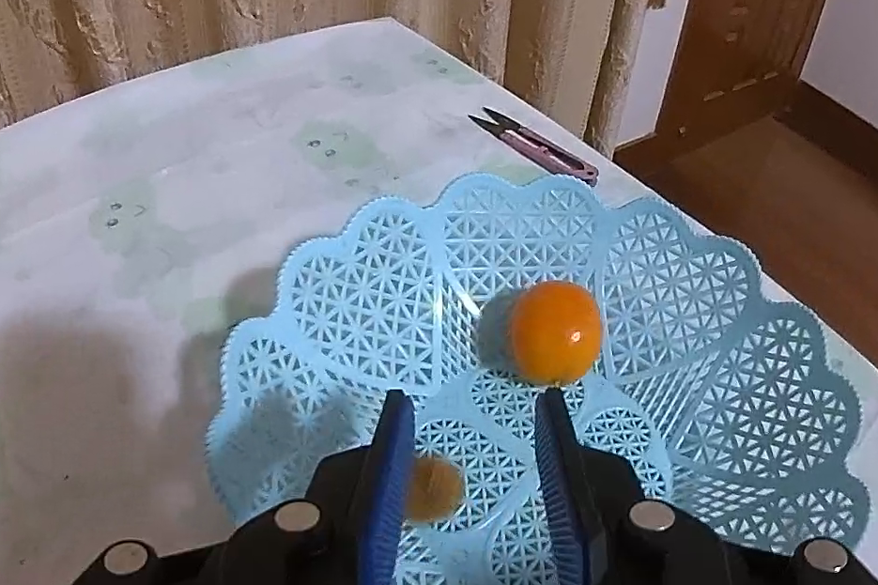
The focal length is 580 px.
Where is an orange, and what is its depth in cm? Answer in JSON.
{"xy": [555, 319], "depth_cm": 21.9}
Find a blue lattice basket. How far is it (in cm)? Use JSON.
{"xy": [712, 383], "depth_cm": 22.1}
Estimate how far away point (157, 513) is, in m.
0.178
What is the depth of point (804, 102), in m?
2.095
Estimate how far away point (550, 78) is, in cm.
90.6
